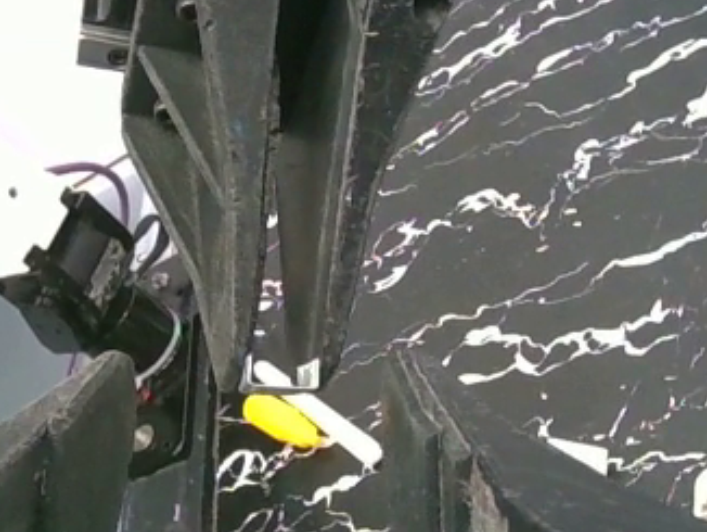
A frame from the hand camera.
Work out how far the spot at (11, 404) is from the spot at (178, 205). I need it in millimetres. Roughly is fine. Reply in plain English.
Best guess: 584 mm.
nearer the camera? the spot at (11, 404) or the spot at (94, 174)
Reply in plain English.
The spot at (11, 404) is nearer.
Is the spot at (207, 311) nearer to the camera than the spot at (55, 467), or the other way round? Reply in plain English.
The spot at (55, 467) is the nearer one.
